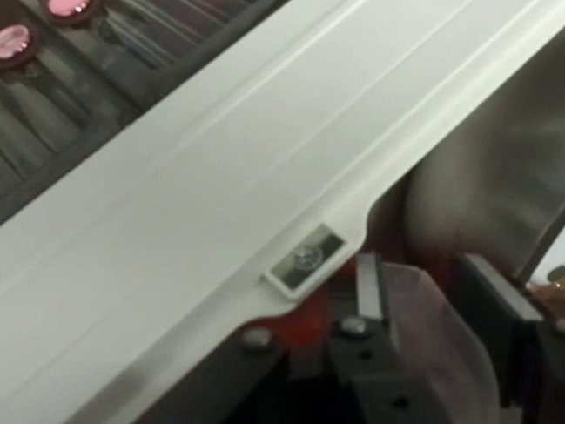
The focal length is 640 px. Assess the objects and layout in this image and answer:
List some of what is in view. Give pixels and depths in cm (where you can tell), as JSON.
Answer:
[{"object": "measuring cup", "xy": [442, 360]}, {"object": "metal bowl", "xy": [526, 134], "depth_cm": 20.5}]

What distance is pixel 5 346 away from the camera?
0.164 m

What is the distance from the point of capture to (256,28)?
0.685ft

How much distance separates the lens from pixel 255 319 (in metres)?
0.163

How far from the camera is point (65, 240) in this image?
0.584 ft

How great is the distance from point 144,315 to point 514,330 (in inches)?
3.53

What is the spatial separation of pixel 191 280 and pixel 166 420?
0.068 metres

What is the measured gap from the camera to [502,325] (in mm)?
142

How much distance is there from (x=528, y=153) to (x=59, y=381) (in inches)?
6.00

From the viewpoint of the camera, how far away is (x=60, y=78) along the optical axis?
0.222m

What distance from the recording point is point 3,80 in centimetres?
22.9

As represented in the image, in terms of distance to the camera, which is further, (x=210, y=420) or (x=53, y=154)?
(x=53, y=154)

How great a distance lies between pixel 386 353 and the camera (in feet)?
0.385

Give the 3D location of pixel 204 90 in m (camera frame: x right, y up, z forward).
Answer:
(-0.024, 0.037, 0.198)

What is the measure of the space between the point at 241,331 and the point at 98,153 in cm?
9.4

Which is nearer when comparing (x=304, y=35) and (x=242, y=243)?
(x=242, y=243)

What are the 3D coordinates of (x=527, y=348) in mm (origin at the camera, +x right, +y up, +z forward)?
(51, -29, 132)

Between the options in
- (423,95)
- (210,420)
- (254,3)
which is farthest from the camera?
(254,3)
